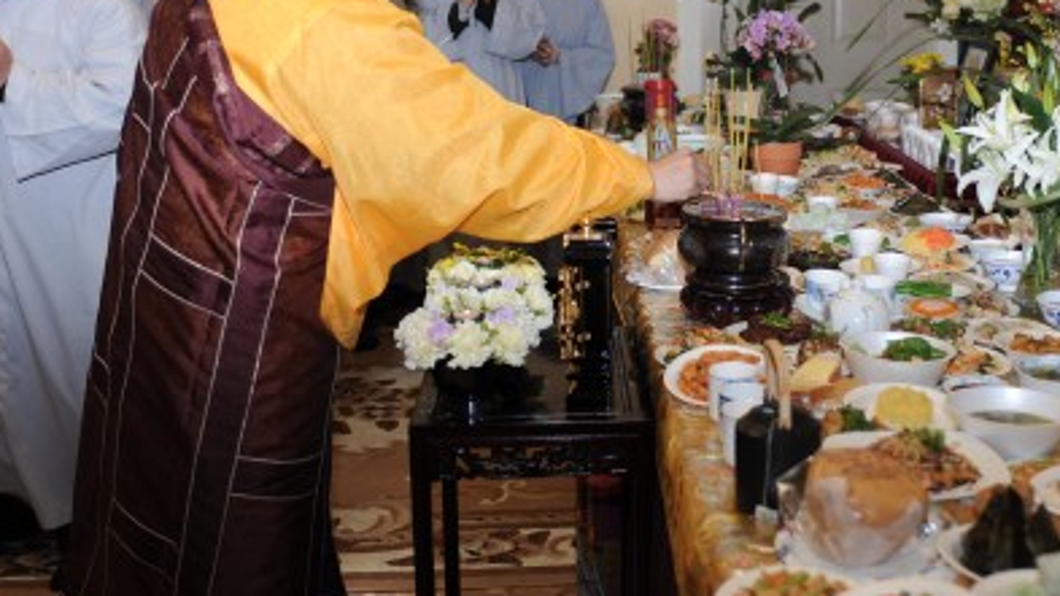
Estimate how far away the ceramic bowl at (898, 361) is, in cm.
196.4
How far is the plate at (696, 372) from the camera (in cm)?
198.3
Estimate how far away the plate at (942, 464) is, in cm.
158.8
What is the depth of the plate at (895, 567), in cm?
142.2
